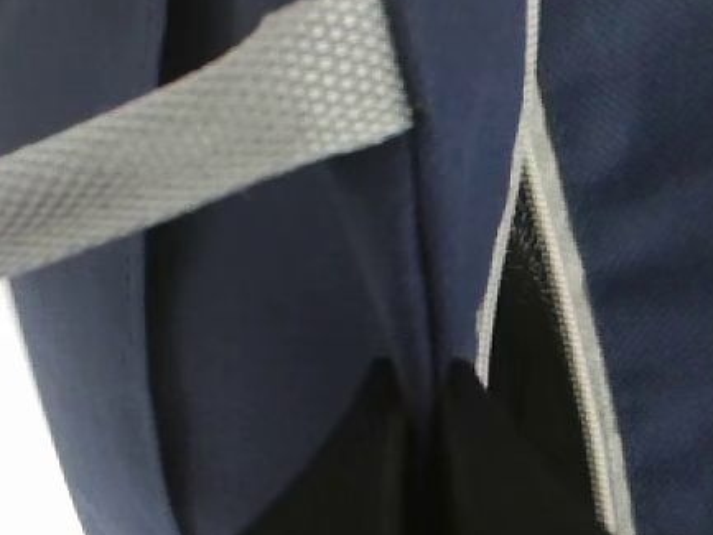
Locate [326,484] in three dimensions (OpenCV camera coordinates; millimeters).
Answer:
(-3, 22, 83)

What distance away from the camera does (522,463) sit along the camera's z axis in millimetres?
88

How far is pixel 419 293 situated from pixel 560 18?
4.9cm

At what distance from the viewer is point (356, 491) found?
0.269 feet

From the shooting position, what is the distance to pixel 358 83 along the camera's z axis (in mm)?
101

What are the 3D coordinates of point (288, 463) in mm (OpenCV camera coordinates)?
(-12, 34, 144)

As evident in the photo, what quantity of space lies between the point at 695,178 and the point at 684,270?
0.01 metres

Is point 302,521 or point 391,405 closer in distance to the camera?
point 302,521

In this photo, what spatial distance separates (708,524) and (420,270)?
75 millimetres

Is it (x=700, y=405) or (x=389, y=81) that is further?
(x=700, y=405)

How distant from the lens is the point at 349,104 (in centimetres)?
10.2

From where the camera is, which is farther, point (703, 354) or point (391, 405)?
point (703, 354)

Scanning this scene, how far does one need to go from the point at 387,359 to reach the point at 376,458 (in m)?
0.03

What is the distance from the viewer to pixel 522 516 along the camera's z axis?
7.7cm

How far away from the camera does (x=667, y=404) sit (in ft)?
0.44

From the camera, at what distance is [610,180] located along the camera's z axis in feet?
0.42

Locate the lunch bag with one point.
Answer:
[674,188]

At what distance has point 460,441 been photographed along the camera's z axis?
0.303ft
